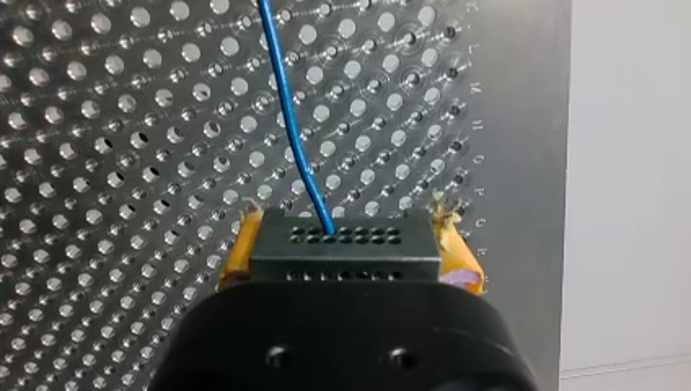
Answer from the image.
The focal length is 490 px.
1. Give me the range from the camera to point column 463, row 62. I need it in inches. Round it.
About 11in
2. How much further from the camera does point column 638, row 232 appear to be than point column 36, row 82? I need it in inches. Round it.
About 31in
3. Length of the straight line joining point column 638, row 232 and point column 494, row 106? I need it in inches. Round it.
About 37in
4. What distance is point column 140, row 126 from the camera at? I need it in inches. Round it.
About 12in
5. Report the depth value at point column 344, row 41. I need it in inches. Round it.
About 11in
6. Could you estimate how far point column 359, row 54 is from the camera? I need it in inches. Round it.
About 11in
